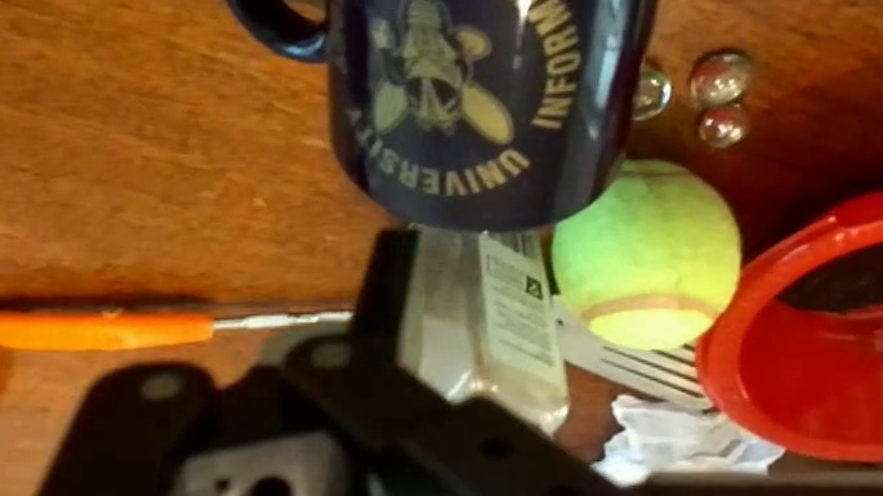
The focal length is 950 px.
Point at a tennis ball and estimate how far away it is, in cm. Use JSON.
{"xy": [649, 251], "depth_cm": 29.1}
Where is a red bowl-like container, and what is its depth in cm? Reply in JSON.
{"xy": [859, 401], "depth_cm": 39.3}
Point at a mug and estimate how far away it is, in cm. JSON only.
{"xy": [498, 21], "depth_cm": 19.5}
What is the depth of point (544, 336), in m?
0.302
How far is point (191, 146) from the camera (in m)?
0.311
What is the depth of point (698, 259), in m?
0.293
